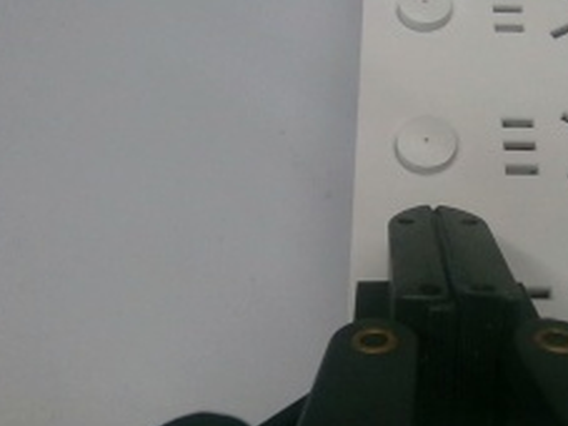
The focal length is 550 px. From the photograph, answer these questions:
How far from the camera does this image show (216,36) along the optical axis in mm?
189

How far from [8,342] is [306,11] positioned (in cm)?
13.4

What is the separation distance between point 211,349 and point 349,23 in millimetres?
113

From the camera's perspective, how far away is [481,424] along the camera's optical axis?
70 millimetres

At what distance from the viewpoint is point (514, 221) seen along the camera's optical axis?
0.113 m

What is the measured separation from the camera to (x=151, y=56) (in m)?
0.189

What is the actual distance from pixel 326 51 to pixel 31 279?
111mm

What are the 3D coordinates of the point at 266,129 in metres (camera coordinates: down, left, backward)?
(-0.026, 0.005, -0.171)

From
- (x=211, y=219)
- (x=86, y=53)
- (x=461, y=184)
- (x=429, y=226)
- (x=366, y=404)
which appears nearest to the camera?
(x=366, y=404)

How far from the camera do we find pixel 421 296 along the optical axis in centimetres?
6.9

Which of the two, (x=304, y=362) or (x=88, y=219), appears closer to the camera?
(x=304, y=362)

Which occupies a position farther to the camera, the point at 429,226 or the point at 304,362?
the point at 304,362

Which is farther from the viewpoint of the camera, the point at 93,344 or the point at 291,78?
the point at 291,78

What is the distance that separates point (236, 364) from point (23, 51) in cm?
13.1

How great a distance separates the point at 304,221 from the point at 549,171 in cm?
6.8

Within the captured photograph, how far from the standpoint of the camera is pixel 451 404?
6.9cm

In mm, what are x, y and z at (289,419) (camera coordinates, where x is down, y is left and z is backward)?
(25, -1, -65)

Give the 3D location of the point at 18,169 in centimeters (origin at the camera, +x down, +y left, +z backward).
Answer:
(-1.3, 7.8, -17.9)

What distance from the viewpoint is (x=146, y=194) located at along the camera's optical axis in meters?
0.168

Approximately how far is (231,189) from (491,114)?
0.254 ft

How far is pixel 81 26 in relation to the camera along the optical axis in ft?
0.654

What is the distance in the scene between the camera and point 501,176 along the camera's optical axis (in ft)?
0.388

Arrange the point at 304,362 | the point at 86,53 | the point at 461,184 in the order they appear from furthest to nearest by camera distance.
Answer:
the point at 86,53, the point at 304,362, the point at 461,184
